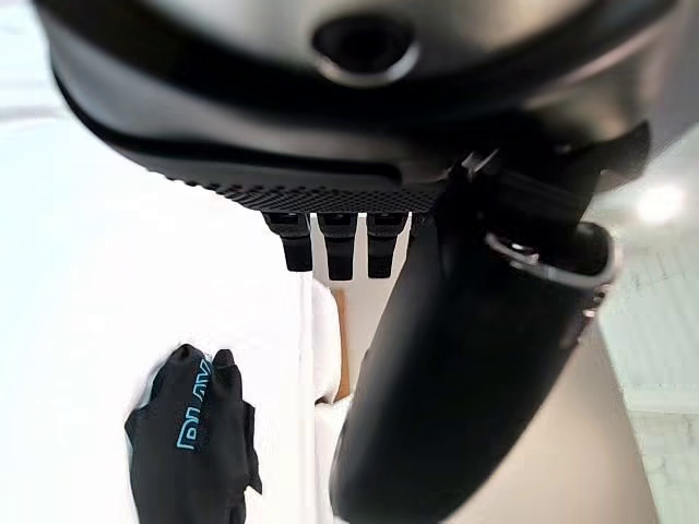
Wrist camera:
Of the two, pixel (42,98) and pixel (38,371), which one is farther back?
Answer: pixel (42,98)
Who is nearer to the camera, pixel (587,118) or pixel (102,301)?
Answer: pixel (587,118)
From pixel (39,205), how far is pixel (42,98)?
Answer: 11.7 cm
